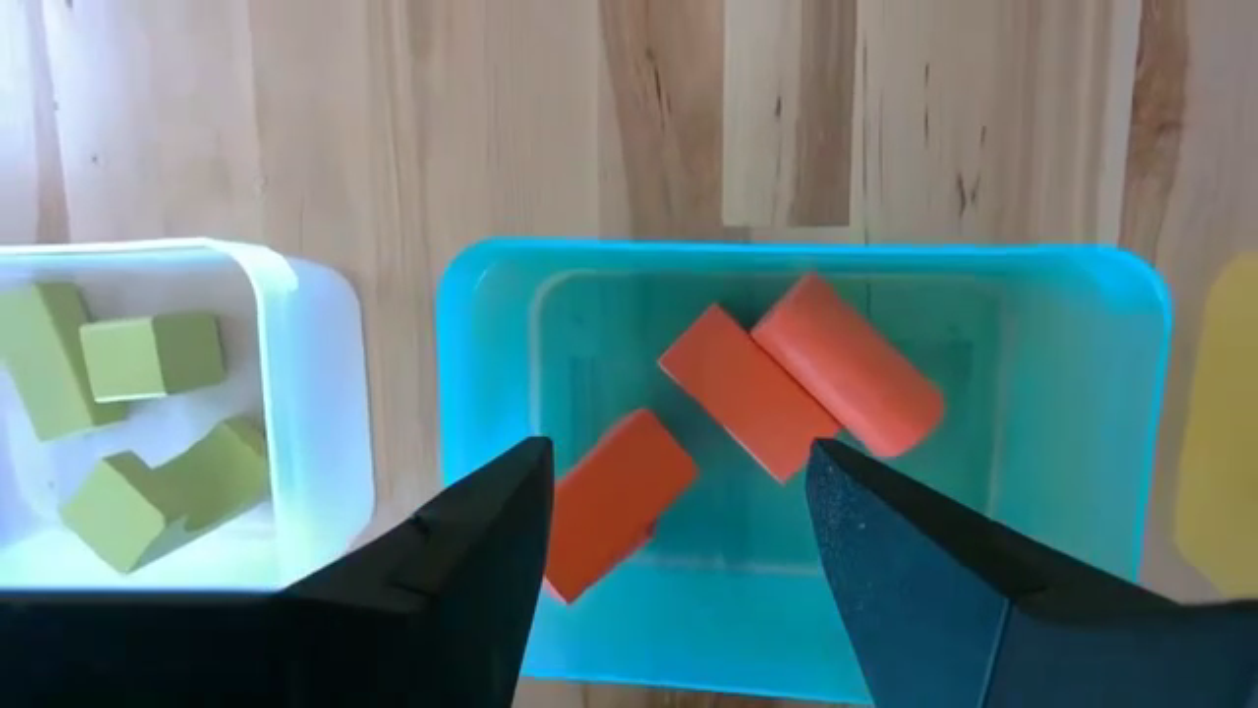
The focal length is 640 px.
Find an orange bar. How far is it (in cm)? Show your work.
Position in the image: (635, 472)
Opposite edges: (570, 471), (643, 544)
Span in the image = sqrt((643 - 570)^2 + (544 - 471)^2) = 103 px
Physical span ≈ 3.4 cm
Depth = focal length * physical span / span in the image = 640 * 3.4 / 103 = 21.1 cm
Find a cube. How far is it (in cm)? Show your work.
Position in the image: (154, 354)
Opposite edges: (147, 317), (159, 396)
Span in the image = sqrt((159 - 147)^2 + (396 - 317)^2) = 80 px
Physical span ≈ 2.9 cm
Depth = focal length * physical span / span in the image = 640 * 2.9 / 80 = 23.2 cm
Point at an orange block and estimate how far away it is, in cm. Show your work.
Position in the image: (718, 364)
Opposite edges: (720, 424), (777, 365)
Span in the image = sqrt((777 - 720)^2 + (424 - 365)^2) = 82 px
Physical span ≈ 2.7 cm
Depth = focal length * physical span / span in the image = 640 * 2.7 / 82 = 21.1 cm
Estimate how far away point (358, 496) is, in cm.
24.5
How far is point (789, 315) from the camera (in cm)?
20.3
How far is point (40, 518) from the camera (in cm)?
28.0
